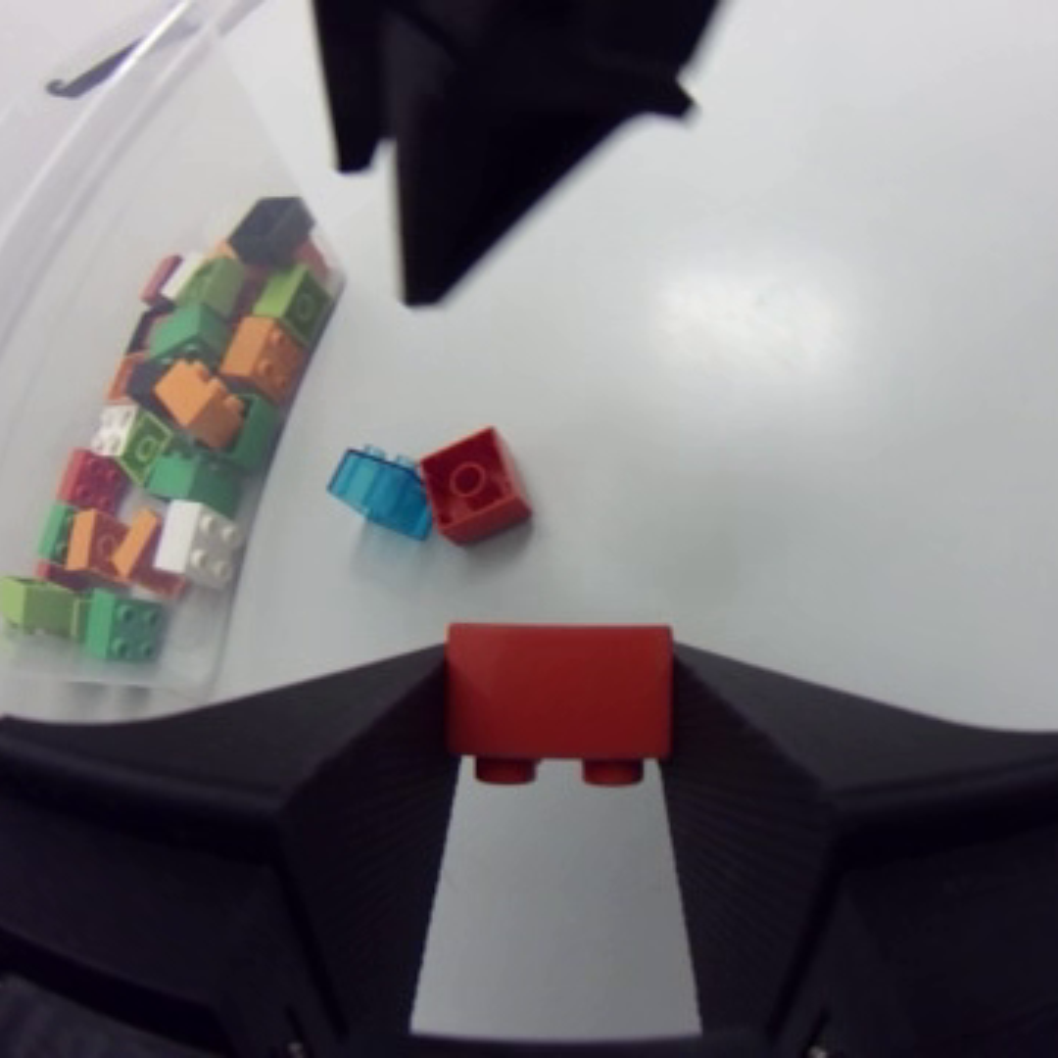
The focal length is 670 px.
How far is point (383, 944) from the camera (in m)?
0.060
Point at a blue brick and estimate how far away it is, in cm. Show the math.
Location: (380, 480)
Edge pixels: (335, 470), (428, 505)
Size in pixels = √((428 - 335)² + (505 - 470)²) = 99 px
Real size ≈ 3.9 cm
Depth = focal length · real size / size in pixels = 670 · 3.9 / 99 = 26.4 cm
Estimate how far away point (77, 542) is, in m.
0.185
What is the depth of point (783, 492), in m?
0.230
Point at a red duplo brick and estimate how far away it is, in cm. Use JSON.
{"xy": [556, 686], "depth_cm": 9.3}
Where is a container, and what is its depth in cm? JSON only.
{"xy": [124, 163], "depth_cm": 17.3}
